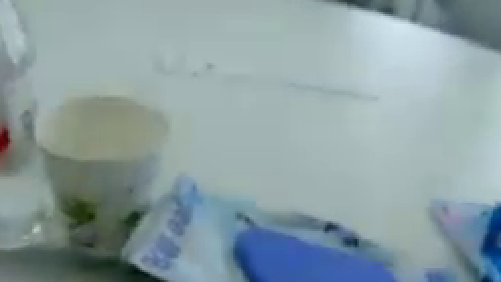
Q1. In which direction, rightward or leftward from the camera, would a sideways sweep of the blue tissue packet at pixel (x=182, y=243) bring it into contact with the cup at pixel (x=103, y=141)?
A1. Leftward

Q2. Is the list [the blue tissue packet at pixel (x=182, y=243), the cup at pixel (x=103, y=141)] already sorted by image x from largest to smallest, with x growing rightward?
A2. Yes

